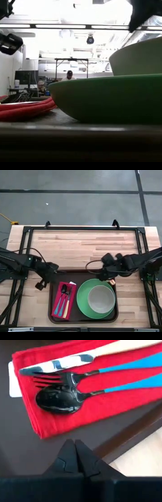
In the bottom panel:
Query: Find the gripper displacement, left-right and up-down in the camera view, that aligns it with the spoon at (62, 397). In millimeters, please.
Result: Shift it 12 millimetres to the left and 19 millimetres up.
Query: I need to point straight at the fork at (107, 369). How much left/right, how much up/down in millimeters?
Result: Just 53 millimetres to the right and 55 millimetres up.
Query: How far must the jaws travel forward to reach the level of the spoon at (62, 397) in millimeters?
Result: About 100 millimetres along the axis.
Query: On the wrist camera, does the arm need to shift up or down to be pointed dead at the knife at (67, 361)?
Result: Up in the wrist-cam view.
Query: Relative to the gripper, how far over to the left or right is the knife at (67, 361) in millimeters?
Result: Roughly 5 millimetres to the left for the knife at (67, 361).
